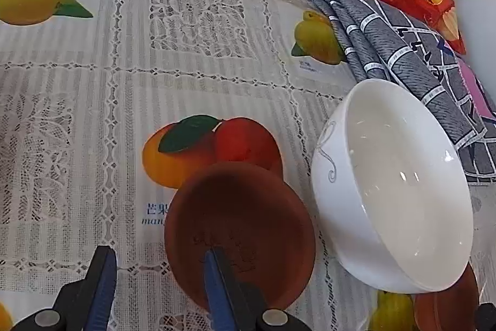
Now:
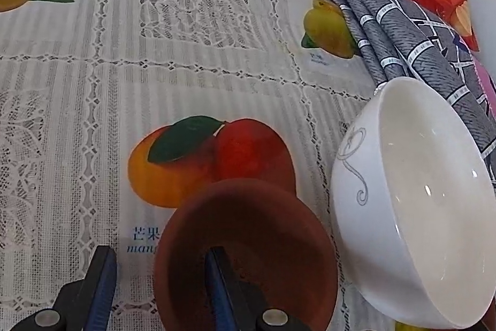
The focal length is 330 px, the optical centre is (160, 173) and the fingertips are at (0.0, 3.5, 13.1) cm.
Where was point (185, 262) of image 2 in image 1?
[189, 233]
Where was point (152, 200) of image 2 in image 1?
[162, 182]
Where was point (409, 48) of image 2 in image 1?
[388, 53]
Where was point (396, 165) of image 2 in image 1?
[371, 155]
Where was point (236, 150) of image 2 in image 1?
[231, 143]
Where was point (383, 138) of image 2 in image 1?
[351, 129]
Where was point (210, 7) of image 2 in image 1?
[210, 21]
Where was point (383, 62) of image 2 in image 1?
[366, 67]
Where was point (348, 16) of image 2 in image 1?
[335, 26]
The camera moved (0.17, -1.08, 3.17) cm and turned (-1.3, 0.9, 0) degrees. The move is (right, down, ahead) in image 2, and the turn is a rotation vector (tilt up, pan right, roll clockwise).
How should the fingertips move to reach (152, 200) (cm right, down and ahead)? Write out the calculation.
Match in image 1: (162, 182)
Lens distortion: small
With the camera's turn undone = (162, 182) rotated by (1.3, -0.9, 0) degrees = (157, 175)
Shift in y = 175 - 200 = -25 px
Pixels from centre = 175 - 173 = 2 px
Depth = (focal length × move down - pixels from centre × move ahead) / shift = (330 × (-1.08) - 2 × 3.17) / (-25) = (-356.4 - 6.34) / (-25) = -362.74 / (-25) = 14.5 cm
Right of the camera = (x - centre x) × depth / focal length = (152 - 160) × 14.5 / 330 = -0.4 cm
Down from the camera = (y - centre y) × depth / focal length = (200 - 173) × 14.5 / 330 = 1.2 cm
From the fingertips = (right, down, depth) - fingertips = (-0.4, 1.2, 14.5) - (0.0, 3.5, 13.1) = (-0.4, -2.3, 1.4) cm
Would closing now pinch that exact spot? no
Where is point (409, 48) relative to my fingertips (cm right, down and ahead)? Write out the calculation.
Match in image 1: (388, 53)
Lens distortion: too large to triangulate
Depth ≈ 17.2 cm
Right of the camera ≈ 17.7 cm
Down from the camera ≈ -8.9 cm
From the fingertips = (right, down, depth) - fingertips = (17.7, -8.9, 17.2) - (0.0, 3.5, 13.1) = (17.7, -12.4, 4.1) cm
Would closing now pinch that exact spot? no
